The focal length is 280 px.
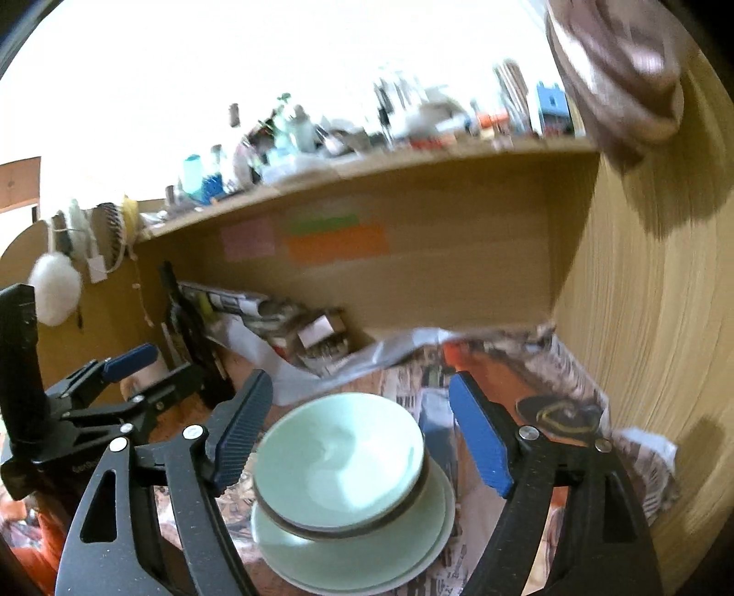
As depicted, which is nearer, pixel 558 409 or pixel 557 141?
pixel 557 141

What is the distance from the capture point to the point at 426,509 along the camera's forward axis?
0.195m

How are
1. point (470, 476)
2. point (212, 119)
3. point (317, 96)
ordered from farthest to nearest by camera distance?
1. point (212, 119)
2. point (317, 96)
3. point (470, 476)

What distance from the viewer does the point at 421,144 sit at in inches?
10.07

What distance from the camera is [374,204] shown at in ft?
1.576

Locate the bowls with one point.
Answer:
(340, 459)

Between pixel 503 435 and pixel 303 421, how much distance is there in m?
0.210

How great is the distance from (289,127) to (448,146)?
0.273m

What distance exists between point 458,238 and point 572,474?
1.497 ft

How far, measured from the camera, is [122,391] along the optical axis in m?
0.329

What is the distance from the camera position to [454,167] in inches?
11.90

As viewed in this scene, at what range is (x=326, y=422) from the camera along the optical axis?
0.810 feet

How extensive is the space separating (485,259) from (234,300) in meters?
0.455

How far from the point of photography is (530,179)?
38.9cm

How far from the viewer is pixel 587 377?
0.956 ft

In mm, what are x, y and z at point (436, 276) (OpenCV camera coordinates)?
(140, -53, 499)

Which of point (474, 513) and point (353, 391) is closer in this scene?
point (474, 513)

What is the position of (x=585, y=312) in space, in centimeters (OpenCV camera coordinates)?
(32.2, 1.0, 30.7)
